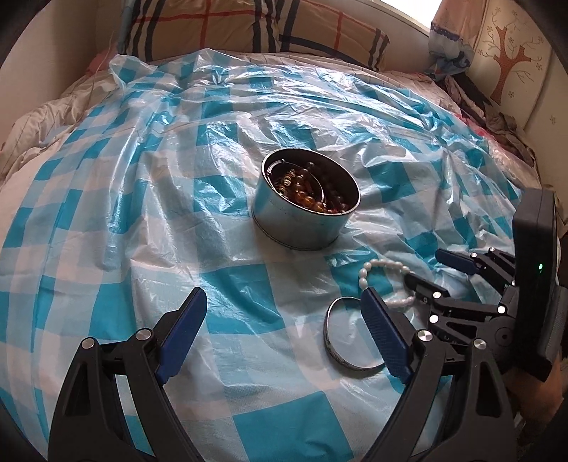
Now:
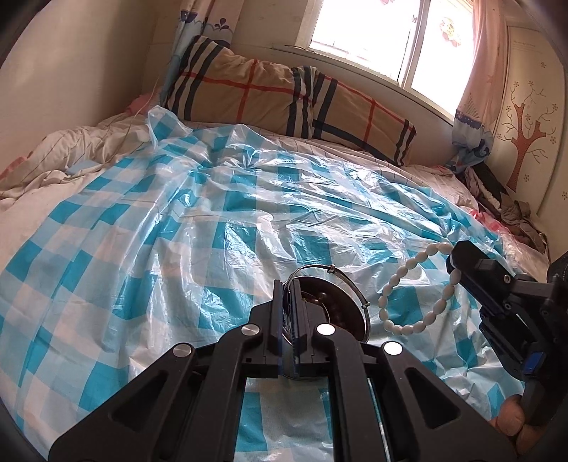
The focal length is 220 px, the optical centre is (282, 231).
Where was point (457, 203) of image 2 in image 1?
[438, 105]
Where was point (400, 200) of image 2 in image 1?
[378, 98]
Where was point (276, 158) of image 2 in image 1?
[246, 71]
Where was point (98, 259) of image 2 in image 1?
[88, 191]
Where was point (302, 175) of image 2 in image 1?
[274, 81]
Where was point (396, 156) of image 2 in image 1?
[370, 62]
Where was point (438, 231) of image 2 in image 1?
[420, 125]
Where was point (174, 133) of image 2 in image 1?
[139, 74]
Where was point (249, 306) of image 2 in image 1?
[241, 187]
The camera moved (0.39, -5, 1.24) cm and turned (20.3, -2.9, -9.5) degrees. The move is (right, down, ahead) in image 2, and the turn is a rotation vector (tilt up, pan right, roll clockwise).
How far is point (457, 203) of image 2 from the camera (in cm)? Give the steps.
Same point in image 1: (438, 105)
Lens distortion: too large to triangulate
Depth by eye ≈ 77.7 cm
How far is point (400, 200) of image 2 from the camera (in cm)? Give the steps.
Same point in image 1: (378, 98)
Lens distortion: too large to triangulate
Depth by eye ≈ 61.1 cm
